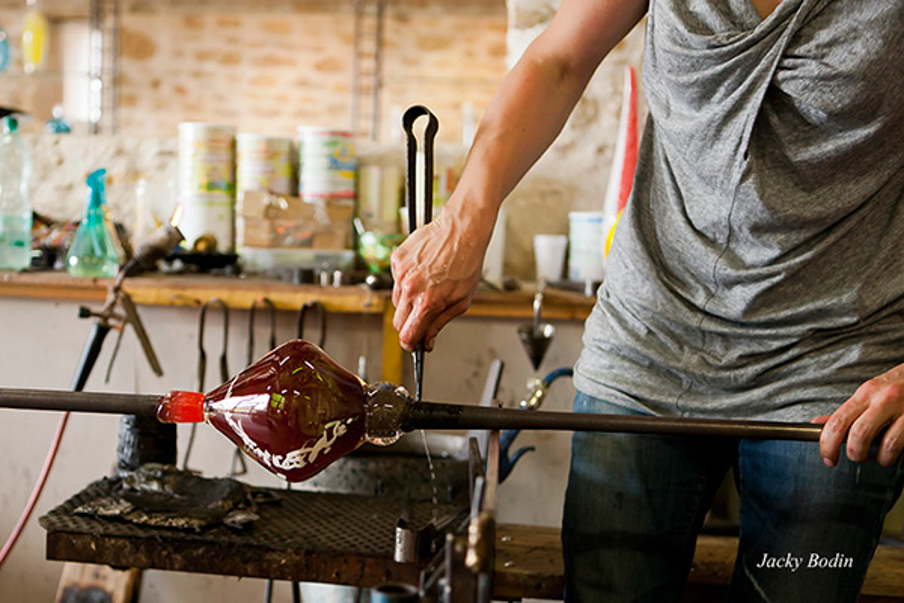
Physically, the metal tongs at 427,198 is about 0.36 m in length.
The breadth of the glass bottle at 296,409 is about 0.16 m.
Looking through the camera, the glass bottle at 296,409 is about 1.65 m away.
Lengthwise, the glass bottle at 296,409 comes in at around 0.28 m.
